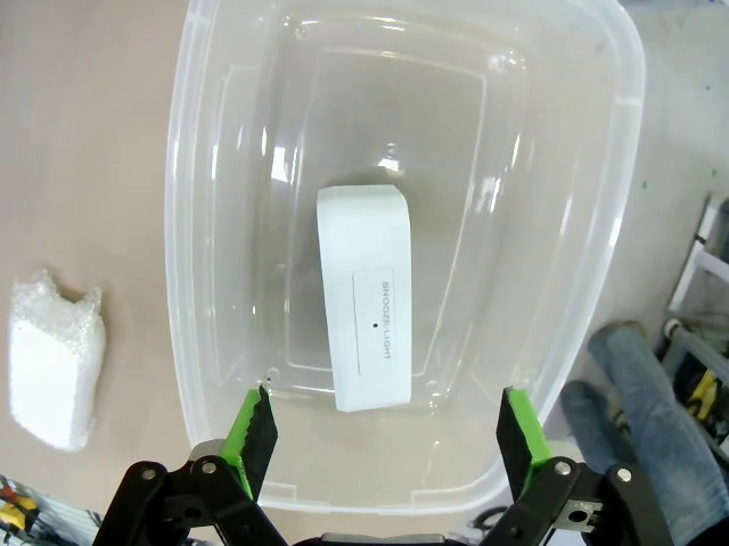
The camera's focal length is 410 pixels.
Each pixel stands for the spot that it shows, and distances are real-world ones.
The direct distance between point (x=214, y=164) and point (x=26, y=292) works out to 0.21 m.
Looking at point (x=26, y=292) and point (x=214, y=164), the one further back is point (x=26, y=292).
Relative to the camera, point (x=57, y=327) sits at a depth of 0.25 m.
